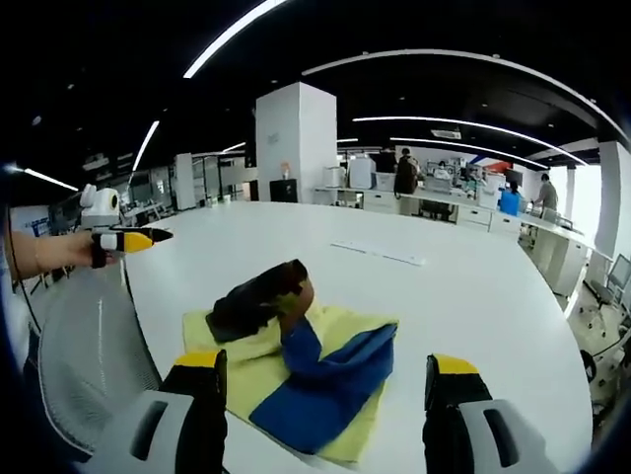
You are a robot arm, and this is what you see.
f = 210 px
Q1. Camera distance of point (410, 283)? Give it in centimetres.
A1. 43.0 cm

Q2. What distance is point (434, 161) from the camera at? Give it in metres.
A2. 5.031 m

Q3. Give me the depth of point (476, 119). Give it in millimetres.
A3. 3166 mm

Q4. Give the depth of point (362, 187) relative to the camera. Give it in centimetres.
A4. 254.2 cm

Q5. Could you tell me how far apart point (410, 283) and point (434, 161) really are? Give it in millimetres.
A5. 6227 mm

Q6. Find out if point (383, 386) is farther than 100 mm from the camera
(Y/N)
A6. Y

